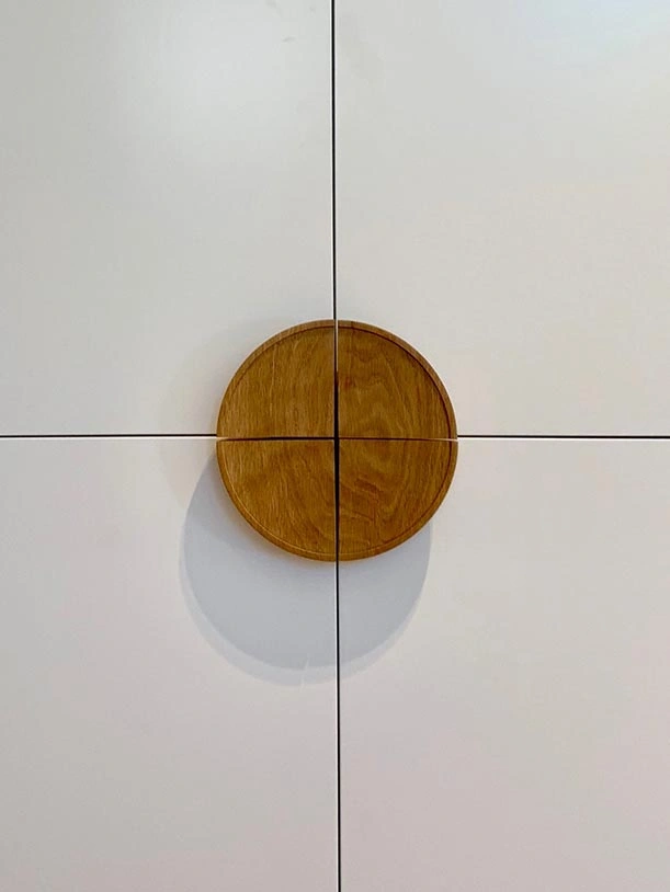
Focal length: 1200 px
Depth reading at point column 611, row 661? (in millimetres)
Somewhere near 832 mm.
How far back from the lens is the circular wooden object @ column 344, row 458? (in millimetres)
The depth is 797 mm.
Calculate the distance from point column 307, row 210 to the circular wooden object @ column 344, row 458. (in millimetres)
Best guess: 172 mm.
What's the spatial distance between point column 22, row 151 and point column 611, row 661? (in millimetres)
Approximately 533 mm.
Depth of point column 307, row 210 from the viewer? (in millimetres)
Maybe 819 mm.
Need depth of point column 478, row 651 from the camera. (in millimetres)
Maybe 827 mm.
